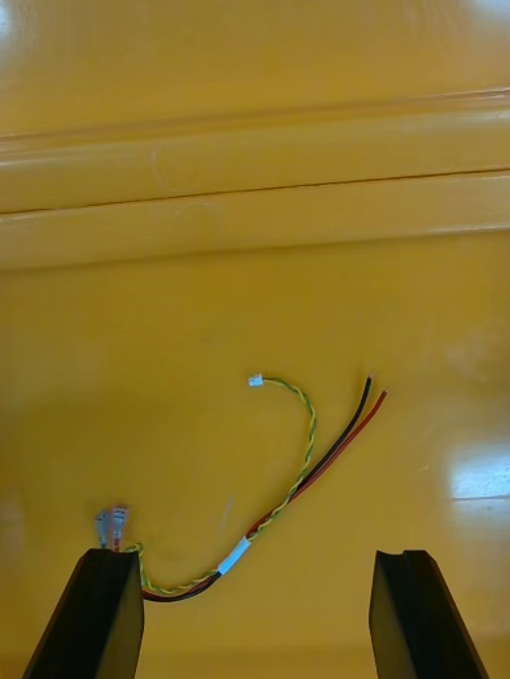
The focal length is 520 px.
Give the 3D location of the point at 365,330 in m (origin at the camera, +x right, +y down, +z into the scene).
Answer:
(0.046, -0.004, 0.215)

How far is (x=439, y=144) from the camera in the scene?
0.13 meters

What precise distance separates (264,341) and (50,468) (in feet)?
0.39

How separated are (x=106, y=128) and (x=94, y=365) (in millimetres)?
96

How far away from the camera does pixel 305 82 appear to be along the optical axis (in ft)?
0.59

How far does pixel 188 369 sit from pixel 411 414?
0.10 meters

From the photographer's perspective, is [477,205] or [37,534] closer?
[477,205]

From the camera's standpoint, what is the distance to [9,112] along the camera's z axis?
18.6 centimetres

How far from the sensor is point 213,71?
17.9cm

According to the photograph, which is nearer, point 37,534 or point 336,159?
point 336,159

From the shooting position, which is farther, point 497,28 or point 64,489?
point 64,489

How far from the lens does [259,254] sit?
20.4 cm

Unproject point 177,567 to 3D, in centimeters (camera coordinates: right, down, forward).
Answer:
(-3.9, 11.3, 26.5)

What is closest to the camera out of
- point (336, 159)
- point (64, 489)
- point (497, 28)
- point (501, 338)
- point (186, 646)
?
point (336, 159)

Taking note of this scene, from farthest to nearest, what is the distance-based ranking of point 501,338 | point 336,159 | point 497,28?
point 501,338 → point 497,28 → point 336,159

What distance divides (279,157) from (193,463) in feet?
0.51

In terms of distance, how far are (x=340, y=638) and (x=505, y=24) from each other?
0.29m

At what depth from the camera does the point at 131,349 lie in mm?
220

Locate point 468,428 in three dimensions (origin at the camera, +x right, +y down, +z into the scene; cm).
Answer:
(9.5, 4.0, 23.3)

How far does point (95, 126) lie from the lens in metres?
0.19

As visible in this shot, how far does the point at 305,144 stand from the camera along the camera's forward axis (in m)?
0.13

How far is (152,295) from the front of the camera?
0.21 metres

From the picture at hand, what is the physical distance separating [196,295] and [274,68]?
3.53 inches
